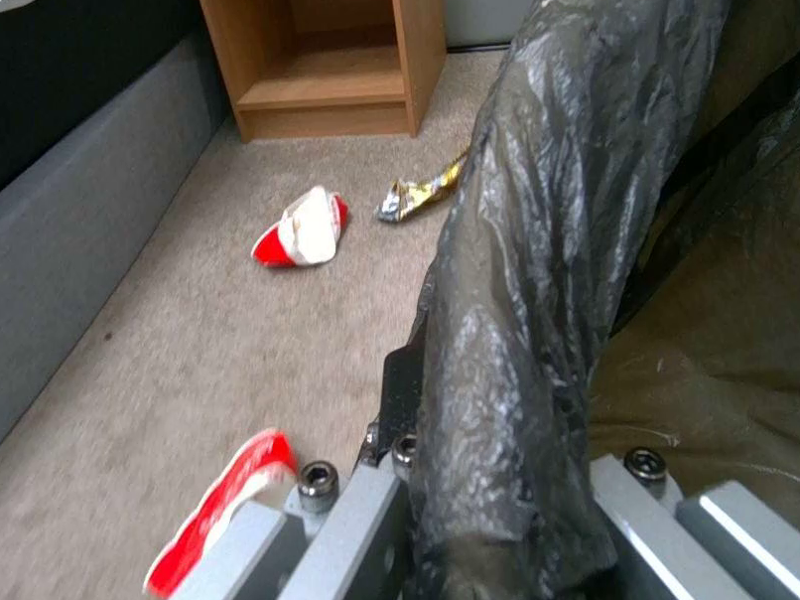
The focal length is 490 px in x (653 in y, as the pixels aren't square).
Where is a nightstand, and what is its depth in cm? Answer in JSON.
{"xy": [325, 23], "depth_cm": 110.6}
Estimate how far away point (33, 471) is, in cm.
54.4
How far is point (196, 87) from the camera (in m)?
0.86
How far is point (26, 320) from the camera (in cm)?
57.0
